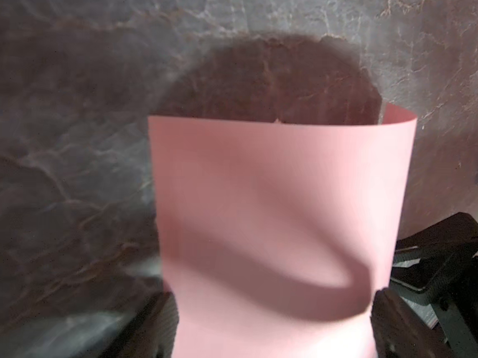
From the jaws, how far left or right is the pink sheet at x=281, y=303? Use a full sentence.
The left/right displacement of the pink sheet relative to the tool tip is 0.1 inches right.
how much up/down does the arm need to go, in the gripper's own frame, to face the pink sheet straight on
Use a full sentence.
Looking through the wrist camera, the vertical separation between the gripper's forward line and the pink sheet is 0.1 inches down.
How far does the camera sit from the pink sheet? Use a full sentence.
The camera is separated from the pink sheet by 3.8 inches.
